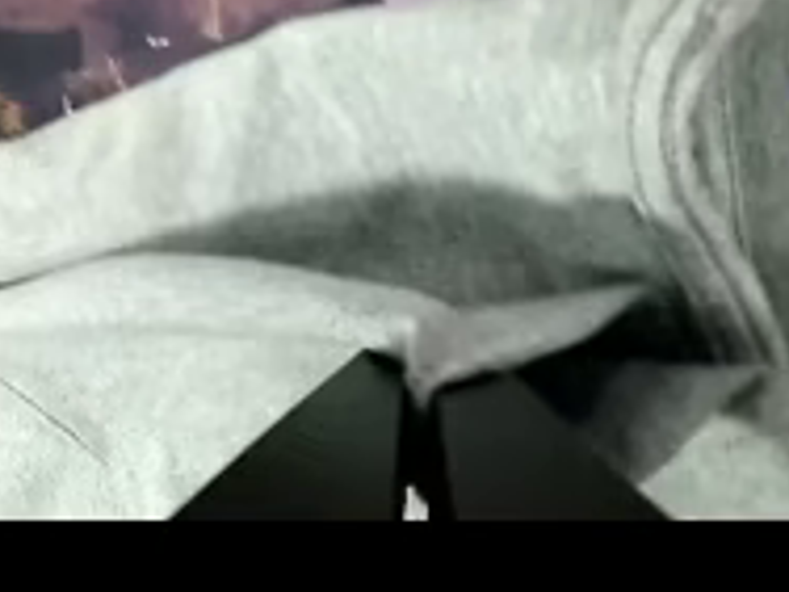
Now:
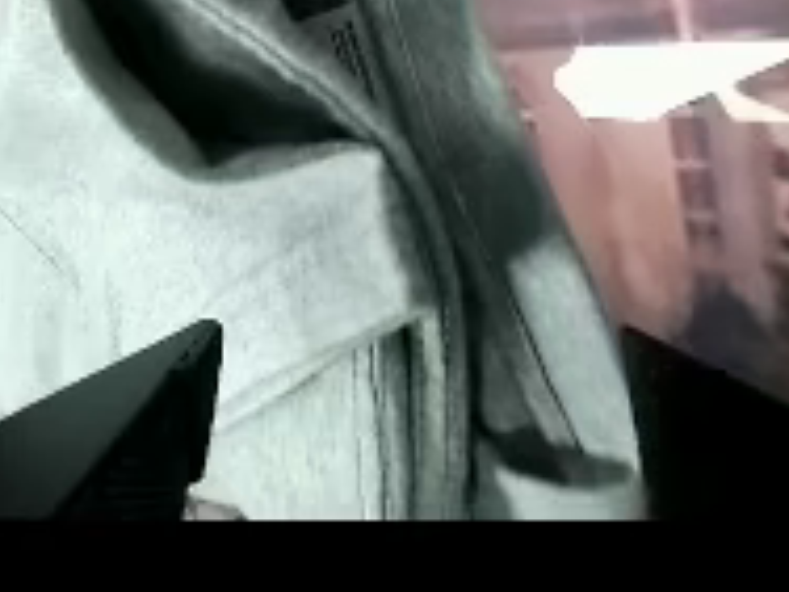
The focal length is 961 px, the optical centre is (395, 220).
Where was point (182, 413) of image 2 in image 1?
on the gripper
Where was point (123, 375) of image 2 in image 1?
on the gripper
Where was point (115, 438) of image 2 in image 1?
on the gripper
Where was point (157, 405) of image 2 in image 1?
on the gripper
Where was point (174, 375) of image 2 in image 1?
on the gripper
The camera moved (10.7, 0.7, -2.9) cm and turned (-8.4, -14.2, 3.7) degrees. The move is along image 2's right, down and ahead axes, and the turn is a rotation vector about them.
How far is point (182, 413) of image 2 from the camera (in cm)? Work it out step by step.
Same point in image 1: it moves with the camera, so can't triangulate
Depth ≈ 16.3 cm
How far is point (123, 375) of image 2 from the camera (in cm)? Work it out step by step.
Same point in image 1: it moves with the camera, so can't triangulate
Depth ≈ 14.9 cm
